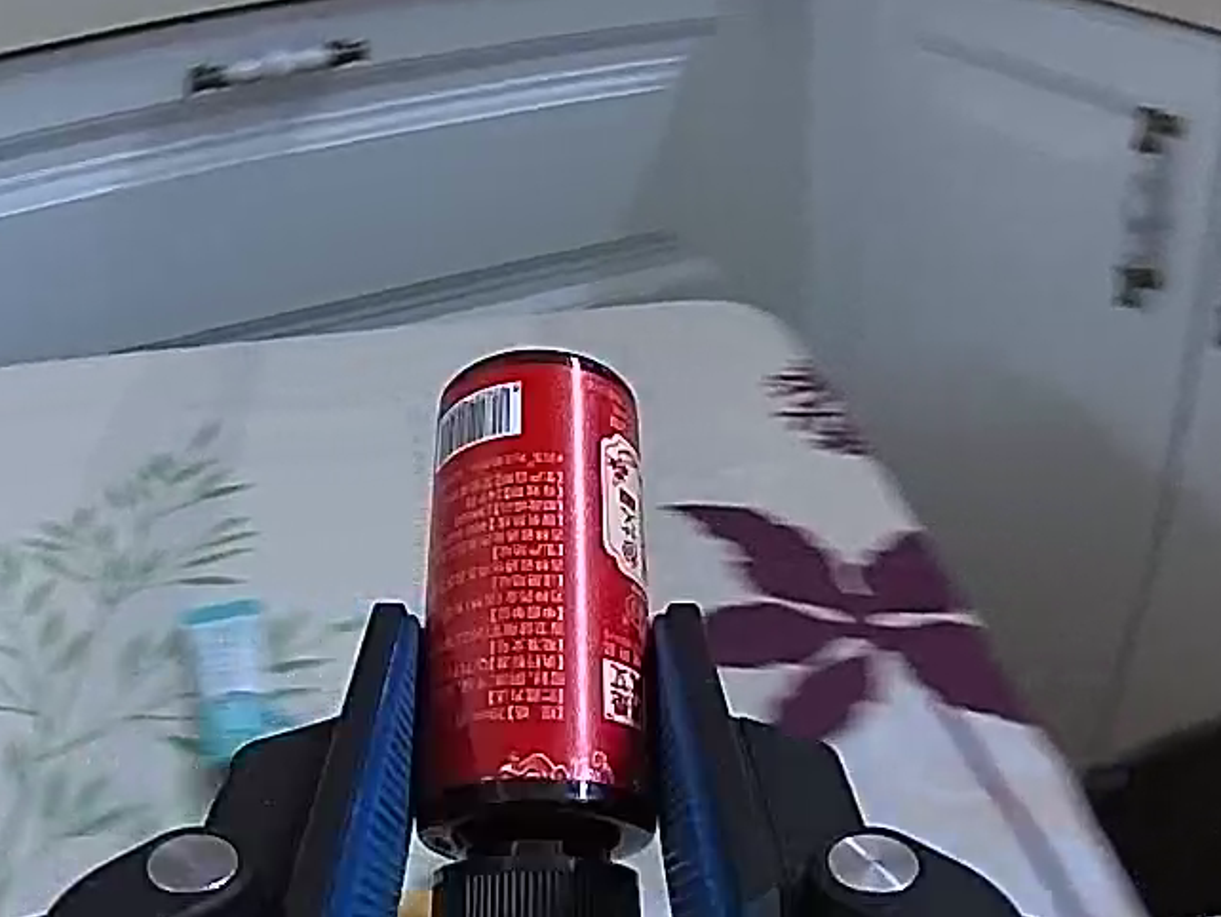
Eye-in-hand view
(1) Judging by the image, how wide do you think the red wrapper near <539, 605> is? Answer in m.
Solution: 0.021 m
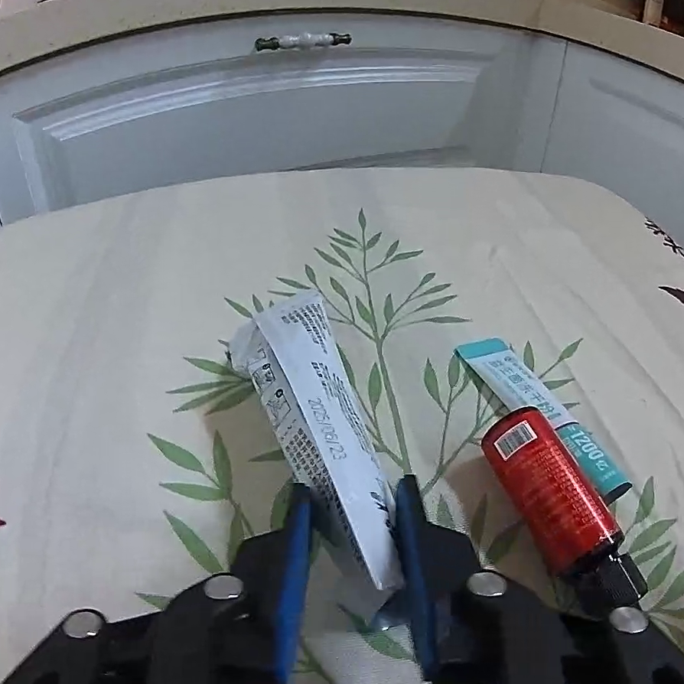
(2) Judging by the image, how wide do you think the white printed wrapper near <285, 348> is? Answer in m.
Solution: 0.023 m
